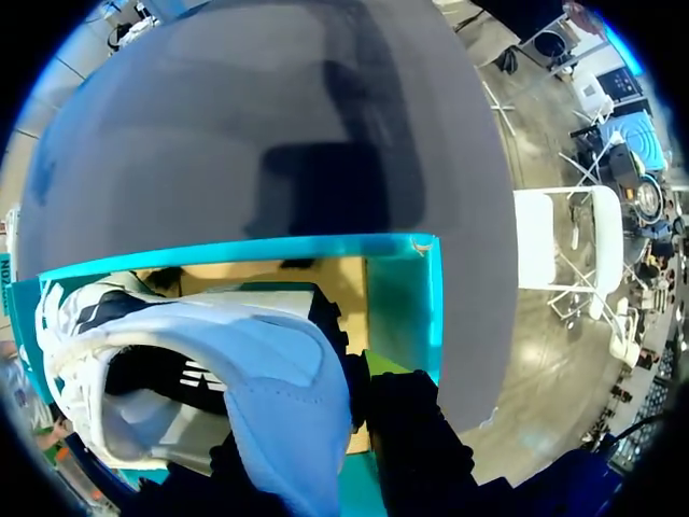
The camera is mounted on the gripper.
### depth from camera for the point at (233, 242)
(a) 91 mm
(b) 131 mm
(a)

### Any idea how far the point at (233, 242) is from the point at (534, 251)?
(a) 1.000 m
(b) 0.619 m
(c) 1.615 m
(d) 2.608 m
(a)

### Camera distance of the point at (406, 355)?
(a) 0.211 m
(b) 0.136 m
(b)

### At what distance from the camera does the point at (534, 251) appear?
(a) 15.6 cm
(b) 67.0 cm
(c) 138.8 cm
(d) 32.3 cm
(b)

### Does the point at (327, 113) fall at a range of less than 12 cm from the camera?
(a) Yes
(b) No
(b)

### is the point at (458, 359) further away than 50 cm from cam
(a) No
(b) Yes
(a)

